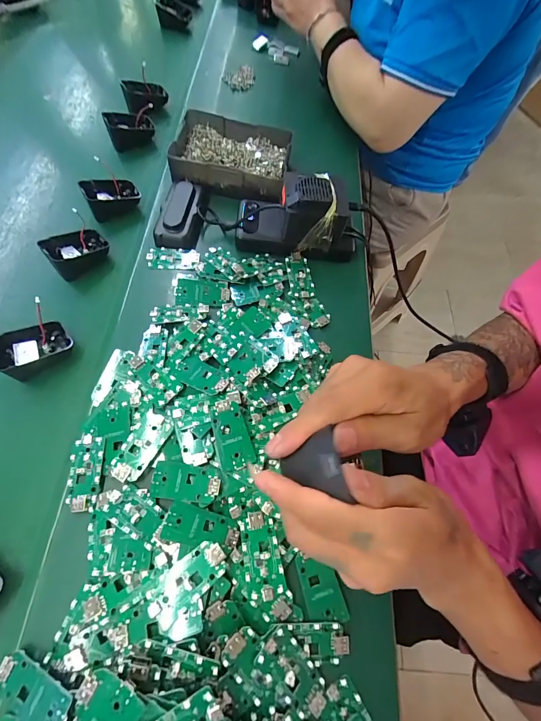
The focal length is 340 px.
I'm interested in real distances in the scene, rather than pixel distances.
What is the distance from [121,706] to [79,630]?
6.6 centimetres

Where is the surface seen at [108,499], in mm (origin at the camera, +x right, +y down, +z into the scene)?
(-141, 122, 293)

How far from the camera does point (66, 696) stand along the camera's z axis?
9.20 inches

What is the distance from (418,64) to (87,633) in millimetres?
734

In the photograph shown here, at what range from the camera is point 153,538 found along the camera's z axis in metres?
0.276

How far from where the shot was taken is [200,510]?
294mm

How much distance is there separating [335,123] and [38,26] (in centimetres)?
68.7

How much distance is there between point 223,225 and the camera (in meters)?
0.444

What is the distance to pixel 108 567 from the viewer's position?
26.5cm

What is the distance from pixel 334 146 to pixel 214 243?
19.54 inches

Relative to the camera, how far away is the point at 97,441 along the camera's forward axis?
314 millimetres

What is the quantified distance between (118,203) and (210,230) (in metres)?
0.123

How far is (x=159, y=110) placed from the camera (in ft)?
1.862

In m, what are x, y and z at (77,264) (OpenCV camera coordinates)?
(-0.230, -0.114, 0.401)

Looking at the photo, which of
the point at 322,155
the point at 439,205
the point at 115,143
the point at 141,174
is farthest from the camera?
the point at 322,155

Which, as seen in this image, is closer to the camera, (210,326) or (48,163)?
(210,326)

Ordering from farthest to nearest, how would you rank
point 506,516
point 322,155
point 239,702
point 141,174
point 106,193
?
point 322,155
point 141,174
point 106,193
point 506,516
point 239,702

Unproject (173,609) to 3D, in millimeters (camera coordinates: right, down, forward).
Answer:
(-73, 188, 253)

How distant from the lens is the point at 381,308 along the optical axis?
137.7 cm

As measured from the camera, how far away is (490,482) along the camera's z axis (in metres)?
0.367

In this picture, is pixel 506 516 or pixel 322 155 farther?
pixel 322 155

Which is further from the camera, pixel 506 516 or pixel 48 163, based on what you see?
pixel 48 163

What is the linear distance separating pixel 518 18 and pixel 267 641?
750 millimetres
